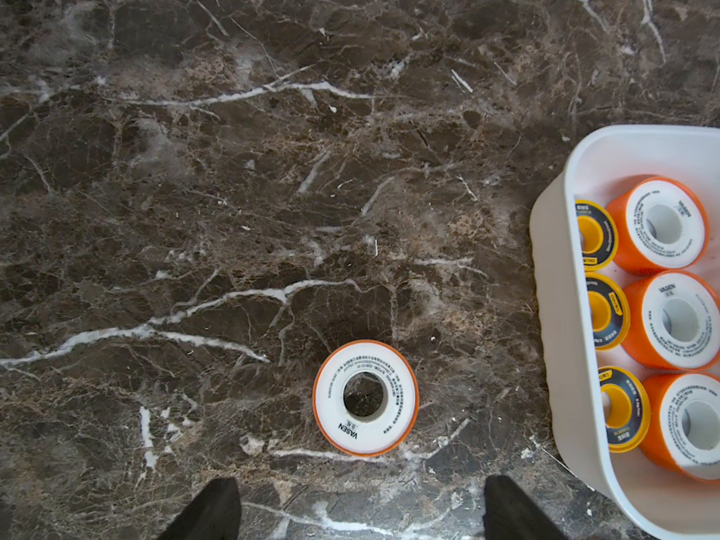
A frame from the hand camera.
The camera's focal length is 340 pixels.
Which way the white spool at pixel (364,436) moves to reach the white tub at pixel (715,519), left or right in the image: right.
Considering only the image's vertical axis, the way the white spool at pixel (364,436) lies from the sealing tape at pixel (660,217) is down.
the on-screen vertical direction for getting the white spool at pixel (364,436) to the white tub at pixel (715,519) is down
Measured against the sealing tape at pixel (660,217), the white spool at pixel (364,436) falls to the left in the image.
